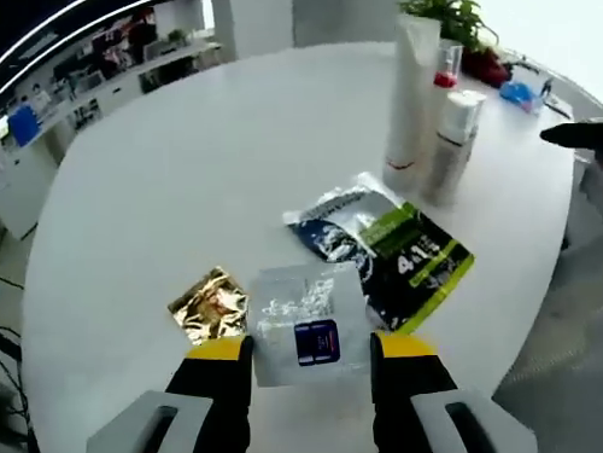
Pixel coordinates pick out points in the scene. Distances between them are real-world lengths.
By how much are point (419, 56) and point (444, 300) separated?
0.206 m

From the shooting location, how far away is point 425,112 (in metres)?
0.202

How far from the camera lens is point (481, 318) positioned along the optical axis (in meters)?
0.166

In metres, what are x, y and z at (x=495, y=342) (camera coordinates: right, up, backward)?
(0.159, -0.095, -0.149)

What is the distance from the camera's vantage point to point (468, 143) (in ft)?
0.671

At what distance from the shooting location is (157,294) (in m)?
0.207

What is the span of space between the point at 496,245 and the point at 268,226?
0.790 feet

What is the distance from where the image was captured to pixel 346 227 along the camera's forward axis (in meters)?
0.237

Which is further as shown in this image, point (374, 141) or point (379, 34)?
point (379, 34)

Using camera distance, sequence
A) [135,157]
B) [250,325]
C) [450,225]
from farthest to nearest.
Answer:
[135,157] > [450,225] > [250,325]

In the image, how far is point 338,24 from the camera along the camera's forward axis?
2.275 m

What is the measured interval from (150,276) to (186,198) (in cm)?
11.1

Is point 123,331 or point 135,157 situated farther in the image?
point 135,157

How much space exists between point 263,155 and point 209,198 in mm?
100

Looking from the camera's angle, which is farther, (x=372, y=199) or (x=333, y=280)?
(x=372, y=199)

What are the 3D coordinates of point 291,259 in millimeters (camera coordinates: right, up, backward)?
(-9, -29, -224)

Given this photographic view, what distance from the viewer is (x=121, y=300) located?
0.664ft

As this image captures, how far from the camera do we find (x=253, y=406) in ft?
0.471

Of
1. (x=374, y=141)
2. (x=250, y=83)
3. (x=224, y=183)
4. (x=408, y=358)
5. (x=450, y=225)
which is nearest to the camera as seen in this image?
(x=408, y=358)

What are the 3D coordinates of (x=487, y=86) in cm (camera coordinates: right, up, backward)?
(66.0, 49.9, -62.4)

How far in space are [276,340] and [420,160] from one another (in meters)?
0.219

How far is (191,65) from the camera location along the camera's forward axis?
2340 millimetres

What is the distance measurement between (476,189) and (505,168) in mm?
108
